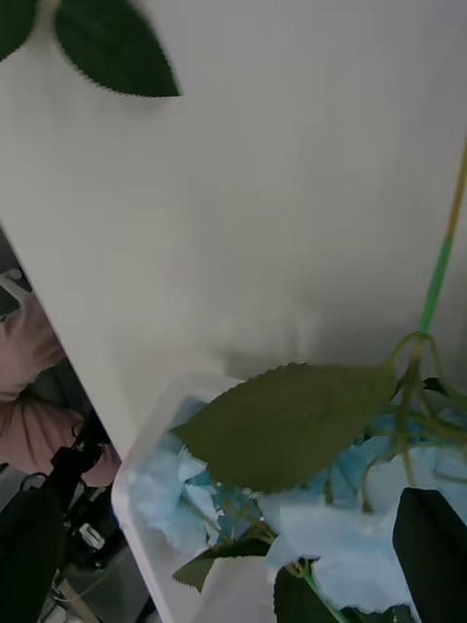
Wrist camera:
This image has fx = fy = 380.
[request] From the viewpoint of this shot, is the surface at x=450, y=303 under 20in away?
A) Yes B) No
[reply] A) Yes
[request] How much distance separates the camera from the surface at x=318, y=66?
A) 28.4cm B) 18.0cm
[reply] B) 18.0cm
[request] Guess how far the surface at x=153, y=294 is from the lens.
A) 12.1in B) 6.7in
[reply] A) 12.1in
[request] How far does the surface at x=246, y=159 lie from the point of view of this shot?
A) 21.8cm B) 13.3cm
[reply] A) 21.8cm
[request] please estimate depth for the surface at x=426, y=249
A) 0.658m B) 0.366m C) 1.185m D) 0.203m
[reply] D) 0.203m
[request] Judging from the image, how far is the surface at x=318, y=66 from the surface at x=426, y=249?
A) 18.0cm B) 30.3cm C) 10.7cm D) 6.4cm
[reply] C) 10.7cm
